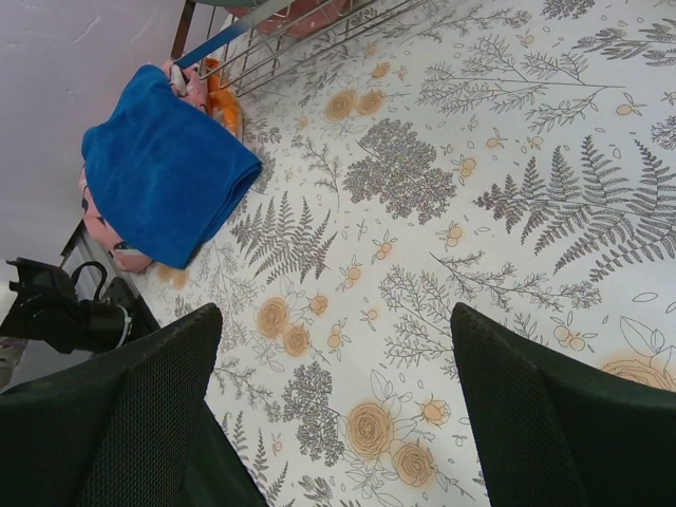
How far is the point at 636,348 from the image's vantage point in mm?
235

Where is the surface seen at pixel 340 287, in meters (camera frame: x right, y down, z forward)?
(0.002, 0.026, 0.370)

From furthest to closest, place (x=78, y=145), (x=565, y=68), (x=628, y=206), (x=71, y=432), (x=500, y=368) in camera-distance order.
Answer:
1. (x=78, y=145)
2. (x=565, y=68)
3. (x=628, y=206)
4. (x=500, y=368)
5. (x=71, y=432)

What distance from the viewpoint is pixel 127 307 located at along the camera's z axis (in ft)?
1.82

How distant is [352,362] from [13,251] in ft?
2.22

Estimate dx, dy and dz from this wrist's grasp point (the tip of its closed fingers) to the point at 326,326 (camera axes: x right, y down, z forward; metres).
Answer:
(-0.009, 0.041, 0.215)

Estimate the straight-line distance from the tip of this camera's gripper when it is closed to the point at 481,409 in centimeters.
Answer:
5.8

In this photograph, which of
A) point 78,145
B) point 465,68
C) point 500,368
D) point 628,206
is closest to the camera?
point 500,368

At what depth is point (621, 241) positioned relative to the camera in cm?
25.6

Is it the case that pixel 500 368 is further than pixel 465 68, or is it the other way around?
pixel 465 68

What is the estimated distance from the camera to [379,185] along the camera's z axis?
0.38 m

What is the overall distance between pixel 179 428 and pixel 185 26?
0.52 metres

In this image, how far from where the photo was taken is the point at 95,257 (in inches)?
26.99

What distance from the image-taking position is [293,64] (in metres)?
0.53

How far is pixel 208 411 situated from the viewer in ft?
1.36

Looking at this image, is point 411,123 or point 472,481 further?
point 411,123

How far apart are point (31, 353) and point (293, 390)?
1.917 feet

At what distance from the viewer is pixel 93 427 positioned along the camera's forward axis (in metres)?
0.07

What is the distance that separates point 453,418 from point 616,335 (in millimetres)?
113

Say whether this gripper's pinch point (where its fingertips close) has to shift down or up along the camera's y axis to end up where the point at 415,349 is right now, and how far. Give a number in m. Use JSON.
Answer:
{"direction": "down", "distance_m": 0.049}

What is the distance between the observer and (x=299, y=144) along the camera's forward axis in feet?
1.53

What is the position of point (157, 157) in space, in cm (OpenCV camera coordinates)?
(-22.0, -12.2, 50.3)

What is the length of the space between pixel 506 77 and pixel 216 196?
1.076ft

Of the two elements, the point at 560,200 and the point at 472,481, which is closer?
the point at 472,481

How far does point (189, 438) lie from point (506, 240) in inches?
9.89

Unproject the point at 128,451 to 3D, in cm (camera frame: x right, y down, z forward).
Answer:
(-4.4, 4.0, 8.5)

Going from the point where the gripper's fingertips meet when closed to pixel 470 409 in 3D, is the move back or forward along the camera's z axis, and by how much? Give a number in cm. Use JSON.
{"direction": "back", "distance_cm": 2.2}
